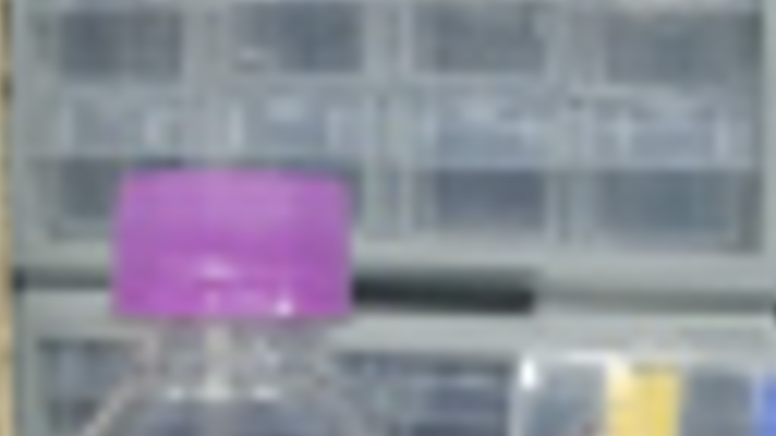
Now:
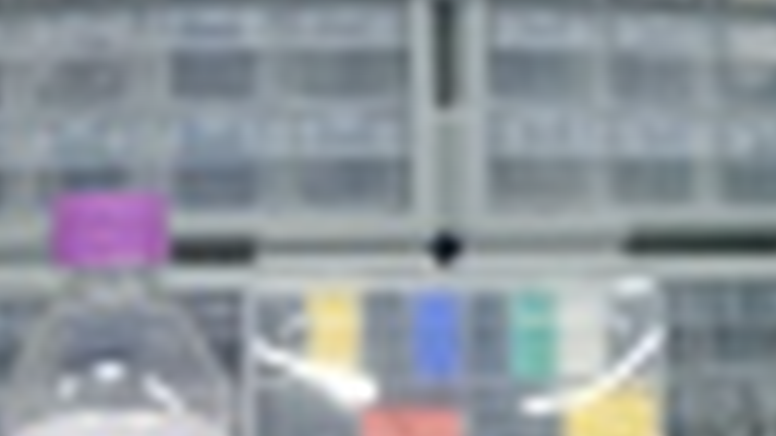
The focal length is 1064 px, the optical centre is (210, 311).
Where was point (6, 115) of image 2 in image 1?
[188, 86]
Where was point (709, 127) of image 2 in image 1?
out of view
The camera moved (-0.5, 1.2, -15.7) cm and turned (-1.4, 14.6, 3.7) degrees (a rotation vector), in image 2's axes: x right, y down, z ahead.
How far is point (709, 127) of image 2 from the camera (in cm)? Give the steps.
Same point in image 1: out of view, so can't triangulate
Depth ≈ 49.2 cm
